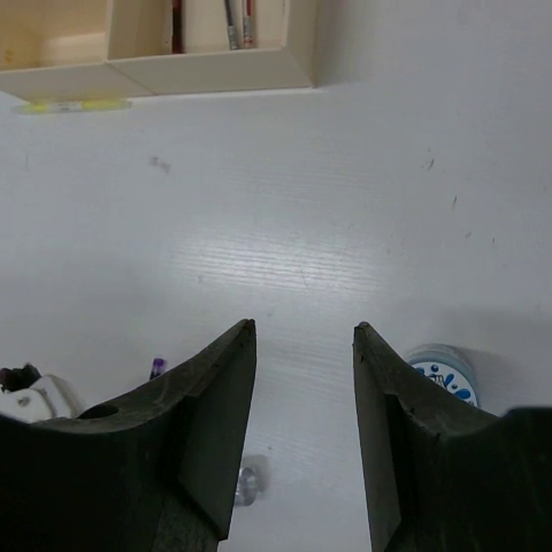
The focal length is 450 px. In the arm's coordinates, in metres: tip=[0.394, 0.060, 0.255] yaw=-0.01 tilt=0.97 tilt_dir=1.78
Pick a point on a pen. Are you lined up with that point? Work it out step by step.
Pen: pixel (232, 35)
Spot straight below the gripper: (400, 314)
Error right in the image ≈ -0.150 m
Error up in the image ≈ 0.258 m
Image right, in the arm's axes = (cos(yaw), sin(yaw)) = (cos(-0.01), sin(-0.01)) = (1.000, -0.010)
Image up, in the arm's axes = (-sin(yaw), cos(yaw)) = (0.010, 1.000)
Move = error right * image right + error up * image up = -0.150 * (1.000, -0.010) + 0.258 * (0.010, 1.000) = (-0.147, 0.260) m
Target = tip + move = (0.394, 0.060) + (-0.147, 0.260) = (0.247, 0.320) m
Distance to move = sqrt((-0.147)^2 + 0.260^2) = 0.299 m
Lined up (within 0.02 m)? 0.299 >= 0.02, so no
